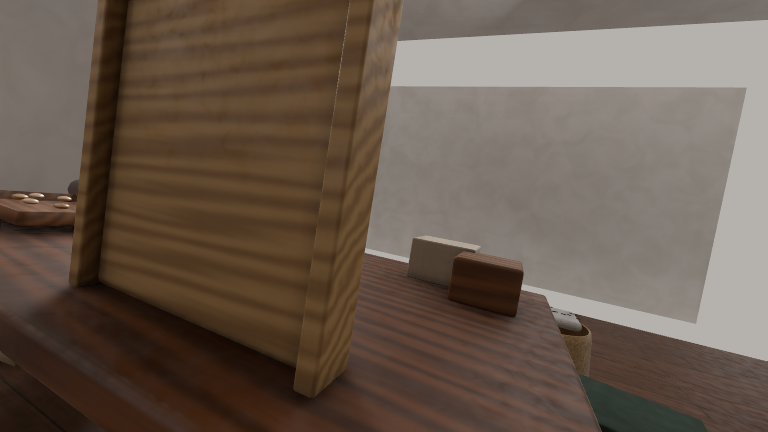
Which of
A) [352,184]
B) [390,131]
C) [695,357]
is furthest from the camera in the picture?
[390,131]

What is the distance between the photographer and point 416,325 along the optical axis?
61.2cm

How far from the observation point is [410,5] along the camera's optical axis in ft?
10.576

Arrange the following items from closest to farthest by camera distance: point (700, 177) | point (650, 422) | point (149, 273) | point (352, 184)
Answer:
point (352, 184) < point (149, 273) < point (650, 422) < point (700, 177)

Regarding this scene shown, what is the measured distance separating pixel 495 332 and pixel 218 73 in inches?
26.68

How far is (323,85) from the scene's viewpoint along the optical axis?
381mm

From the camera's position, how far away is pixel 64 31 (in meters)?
2.881

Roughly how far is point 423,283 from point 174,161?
71.0 cm

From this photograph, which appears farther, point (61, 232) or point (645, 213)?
point (645, 213)

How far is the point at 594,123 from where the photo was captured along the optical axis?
15.440 ft

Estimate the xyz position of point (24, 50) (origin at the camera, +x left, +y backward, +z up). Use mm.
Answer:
(3109, -2678, 1431)

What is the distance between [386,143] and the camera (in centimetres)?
602.7

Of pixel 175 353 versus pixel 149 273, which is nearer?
pixel 175 353

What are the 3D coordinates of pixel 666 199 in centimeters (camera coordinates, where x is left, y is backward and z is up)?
(-398.1, -436.4, 23.3)

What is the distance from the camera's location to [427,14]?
3330mm

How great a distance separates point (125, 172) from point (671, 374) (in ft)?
11.783

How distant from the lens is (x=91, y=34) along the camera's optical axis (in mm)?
3055

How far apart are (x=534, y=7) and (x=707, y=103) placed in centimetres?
324.0

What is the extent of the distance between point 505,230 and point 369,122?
17.204 feet

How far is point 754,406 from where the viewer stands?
214.3 centimetres

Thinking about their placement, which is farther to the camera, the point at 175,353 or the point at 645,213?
the point at 645,213

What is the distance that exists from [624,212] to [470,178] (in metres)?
2.278

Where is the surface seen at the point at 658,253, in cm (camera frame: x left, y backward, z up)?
(-389.3, -439.1, -53.2)
